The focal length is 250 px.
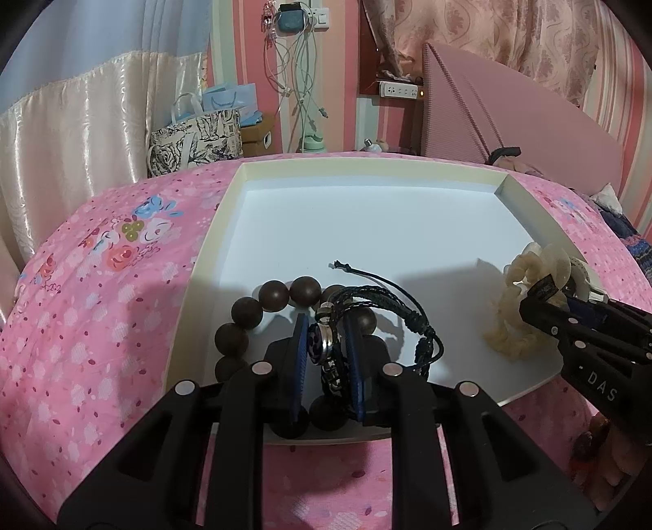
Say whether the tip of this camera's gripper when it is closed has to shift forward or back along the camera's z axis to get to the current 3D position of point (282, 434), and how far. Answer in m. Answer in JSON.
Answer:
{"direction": "back", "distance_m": 0.041}

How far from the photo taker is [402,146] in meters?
0.917

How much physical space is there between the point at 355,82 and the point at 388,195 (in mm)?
751

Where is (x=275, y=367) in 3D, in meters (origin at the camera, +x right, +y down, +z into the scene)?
(-0.017, 0.036, 0.078)

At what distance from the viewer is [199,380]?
0.112 metres

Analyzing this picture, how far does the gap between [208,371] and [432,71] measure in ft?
3.147

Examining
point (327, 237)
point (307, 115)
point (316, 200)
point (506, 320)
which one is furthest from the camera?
point (307, 115)

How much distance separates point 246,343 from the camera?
126 mm

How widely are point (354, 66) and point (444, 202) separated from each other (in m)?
0.762

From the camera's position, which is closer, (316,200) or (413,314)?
(413,314)

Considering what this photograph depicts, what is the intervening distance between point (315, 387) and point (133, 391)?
113mm

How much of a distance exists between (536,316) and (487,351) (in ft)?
0.131

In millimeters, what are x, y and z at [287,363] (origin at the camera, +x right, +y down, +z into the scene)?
(-13, 35, 80)

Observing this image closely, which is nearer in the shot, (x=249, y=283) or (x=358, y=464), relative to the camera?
(x=358, y=464)

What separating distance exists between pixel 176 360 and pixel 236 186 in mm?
166

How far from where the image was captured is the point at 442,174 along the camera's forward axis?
0.252m

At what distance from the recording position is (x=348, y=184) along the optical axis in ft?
0.834

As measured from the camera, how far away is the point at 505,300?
12.5 cm

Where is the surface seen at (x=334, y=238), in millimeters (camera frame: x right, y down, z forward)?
(7, -17, 200)

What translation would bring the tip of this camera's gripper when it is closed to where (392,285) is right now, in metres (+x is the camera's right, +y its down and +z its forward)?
(0.045, -0.018, 0.035)

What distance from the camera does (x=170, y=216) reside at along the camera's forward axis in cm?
22.1

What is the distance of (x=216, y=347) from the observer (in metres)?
0.120

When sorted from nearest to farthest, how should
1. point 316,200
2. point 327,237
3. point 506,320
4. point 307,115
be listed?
point 506,320, point 327,237, point 316,200, point 307,115

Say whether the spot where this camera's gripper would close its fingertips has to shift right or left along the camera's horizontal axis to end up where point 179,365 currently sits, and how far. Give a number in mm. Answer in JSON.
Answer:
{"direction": "left", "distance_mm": 70}

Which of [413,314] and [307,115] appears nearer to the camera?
[413,314]

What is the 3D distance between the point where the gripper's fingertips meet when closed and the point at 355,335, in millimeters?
38

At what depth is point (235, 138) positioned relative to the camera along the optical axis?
1.733 ft
